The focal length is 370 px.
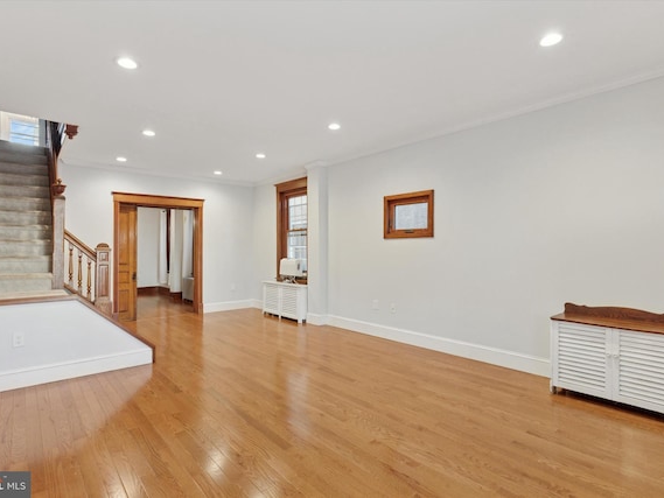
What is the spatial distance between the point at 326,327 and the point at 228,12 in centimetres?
461

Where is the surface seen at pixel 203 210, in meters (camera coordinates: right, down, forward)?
(-2.55, -0.76, 7.18)

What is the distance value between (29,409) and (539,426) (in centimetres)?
383

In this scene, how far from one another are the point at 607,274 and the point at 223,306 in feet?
20.6

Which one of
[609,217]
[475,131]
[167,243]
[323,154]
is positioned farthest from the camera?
[167,243]

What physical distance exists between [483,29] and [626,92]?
68.3 inches

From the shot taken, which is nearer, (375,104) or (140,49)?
(140,49)

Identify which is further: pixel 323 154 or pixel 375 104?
pixel 323 154

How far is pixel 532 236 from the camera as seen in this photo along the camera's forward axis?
3725mm

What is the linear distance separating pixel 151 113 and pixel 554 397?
4665mm

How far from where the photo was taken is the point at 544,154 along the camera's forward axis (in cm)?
365

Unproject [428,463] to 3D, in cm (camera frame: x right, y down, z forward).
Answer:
(56, 125, 215)

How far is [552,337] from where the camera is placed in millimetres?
3282

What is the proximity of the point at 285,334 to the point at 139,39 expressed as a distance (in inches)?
159

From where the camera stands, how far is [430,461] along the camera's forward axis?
7.13ft

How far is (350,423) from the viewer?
263 cm

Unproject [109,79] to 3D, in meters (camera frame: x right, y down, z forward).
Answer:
(-1.86, -1.41, 3.00)

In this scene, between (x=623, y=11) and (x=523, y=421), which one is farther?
(x=523, y=421)

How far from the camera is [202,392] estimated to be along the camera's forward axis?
10.4ft

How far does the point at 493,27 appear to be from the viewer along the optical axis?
92.5 inches

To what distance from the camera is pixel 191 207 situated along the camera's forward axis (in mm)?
7063

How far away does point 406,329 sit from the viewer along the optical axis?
4881mm

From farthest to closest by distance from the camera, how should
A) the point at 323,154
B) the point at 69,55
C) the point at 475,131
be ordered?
the point at 323,154
the point at 475,131
the point at 69,55
